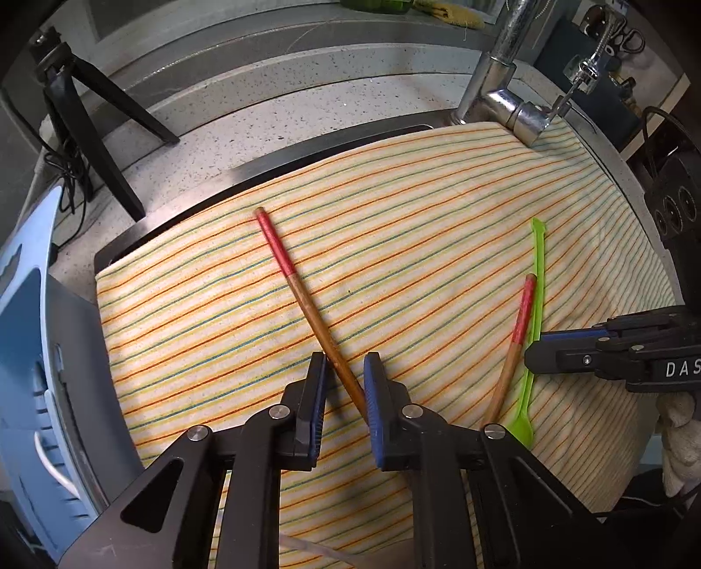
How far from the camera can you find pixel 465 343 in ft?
0.429

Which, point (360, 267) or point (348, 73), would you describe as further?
point (348, 73)

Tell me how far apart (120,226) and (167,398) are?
0.580ft

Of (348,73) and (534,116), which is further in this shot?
(348,73)

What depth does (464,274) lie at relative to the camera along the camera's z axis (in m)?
0.143

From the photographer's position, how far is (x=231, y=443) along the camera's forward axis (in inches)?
2.67

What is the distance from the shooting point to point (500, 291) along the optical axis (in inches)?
5.53

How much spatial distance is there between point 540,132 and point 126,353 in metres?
0.360

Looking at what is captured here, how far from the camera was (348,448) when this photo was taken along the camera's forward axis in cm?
11.2

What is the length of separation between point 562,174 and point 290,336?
0.287m

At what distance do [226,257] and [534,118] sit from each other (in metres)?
0.279

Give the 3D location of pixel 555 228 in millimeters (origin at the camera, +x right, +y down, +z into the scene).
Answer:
(166, -49, 161)

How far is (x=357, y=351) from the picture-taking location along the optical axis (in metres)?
0.127

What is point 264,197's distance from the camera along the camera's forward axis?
0.491 ft

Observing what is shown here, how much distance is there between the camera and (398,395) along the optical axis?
0.304 ft

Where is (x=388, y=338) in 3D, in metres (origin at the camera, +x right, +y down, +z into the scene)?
(0.021, 0.024, 0.129)

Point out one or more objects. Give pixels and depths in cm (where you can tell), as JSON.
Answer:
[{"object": "black tripod", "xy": [87, 127]}, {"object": "blue plastic basket", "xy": [30, 350]}, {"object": "striped cloth", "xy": [416, 228], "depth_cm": 15.0}, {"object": "green plastic spoon", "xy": [535, 324], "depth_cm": 13.5}, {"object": "chrome faucet", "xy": [504, 88], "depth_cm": 16.8}, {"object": "long chopstick", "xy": [307, 302], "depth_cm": 12.9}]

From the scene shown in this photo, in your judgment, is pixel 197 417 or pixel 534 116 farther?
pixel 534 116
